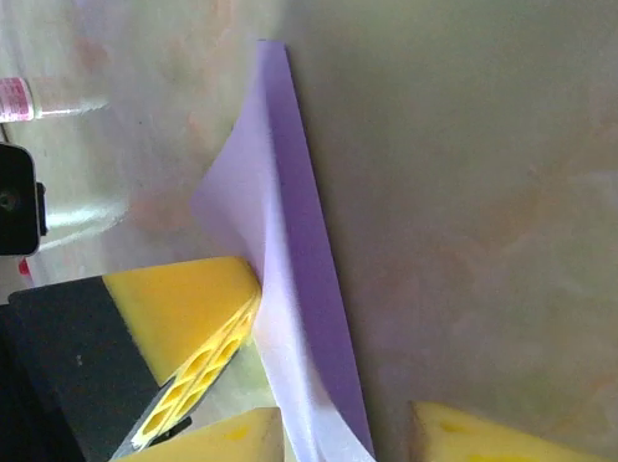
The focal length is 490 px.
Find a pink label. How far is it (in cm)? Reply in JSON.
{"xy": [5, 99], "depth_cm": 32.5}
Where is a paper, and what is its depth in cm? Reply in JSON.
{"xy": [254, 201], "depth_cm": 14.2}
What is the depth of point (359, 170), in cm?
10.9
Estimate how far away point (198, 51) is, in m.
0.148
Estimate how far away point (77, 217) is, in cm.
32.7
